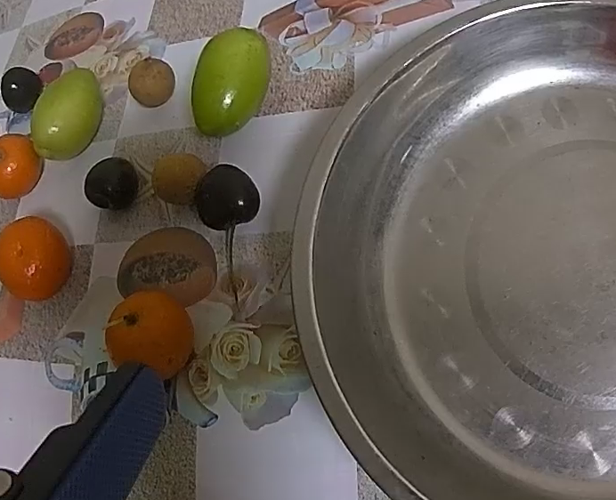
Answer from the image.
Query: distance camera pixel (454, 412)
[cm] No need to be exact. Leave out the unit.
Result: 19
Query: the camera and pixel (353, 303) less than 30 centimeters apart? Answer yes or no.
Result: Yes
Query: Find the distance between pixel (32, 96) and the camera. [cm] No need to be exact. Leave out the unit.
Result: 31
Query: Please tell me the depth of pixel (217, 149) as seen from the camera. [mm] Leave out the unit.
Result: 258
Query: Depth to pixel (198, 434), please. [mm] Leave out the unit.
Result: 210
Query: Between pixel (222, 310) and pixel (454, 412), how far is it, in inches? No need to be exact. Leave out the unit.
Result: 4
